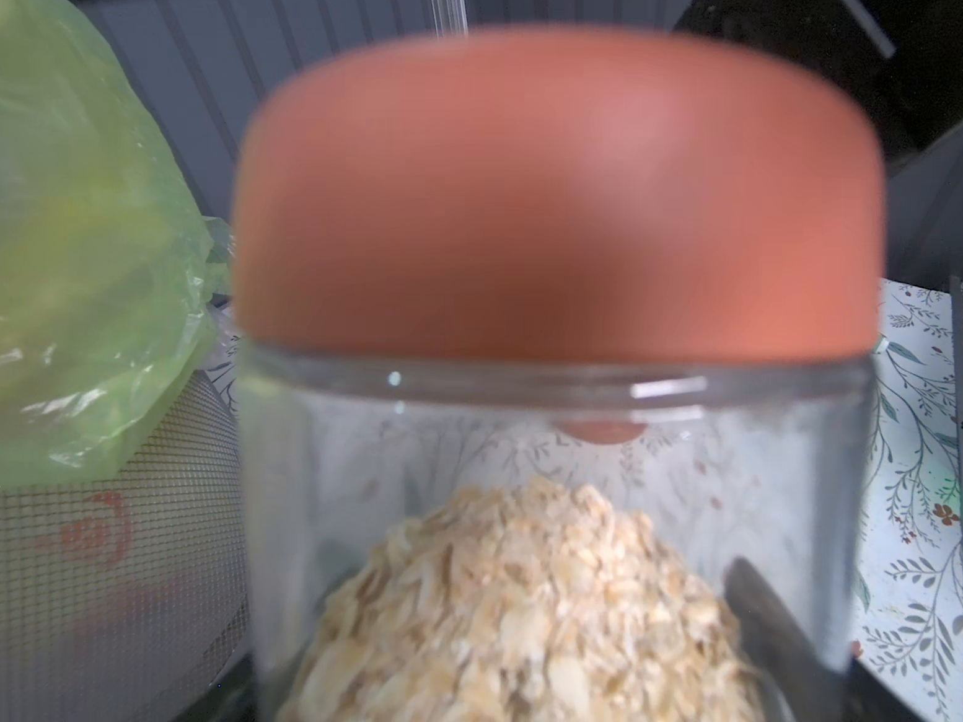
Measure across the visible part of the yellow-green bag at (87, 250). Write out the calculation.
Real span ≈ 15.9 cm
Edge pixels: (87, 20), (87, 479)
Apparent span = 479 − 20 = 459 px
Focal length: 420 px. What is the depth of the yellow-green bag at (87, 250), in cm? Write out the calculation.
Depth = focal length × real span / apparent span = 420 × 15.9 / 459 = 14.5 cm
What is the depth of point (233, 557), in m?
0.263
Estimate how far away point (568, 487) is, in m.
0.057
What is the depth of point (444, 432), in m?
0.065
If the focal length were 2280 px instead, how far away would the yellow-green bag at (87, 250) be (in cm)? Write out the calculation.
Depth = focal length × real span / apparent span = 2280 × 15.9 / 459 = 79.0 cm
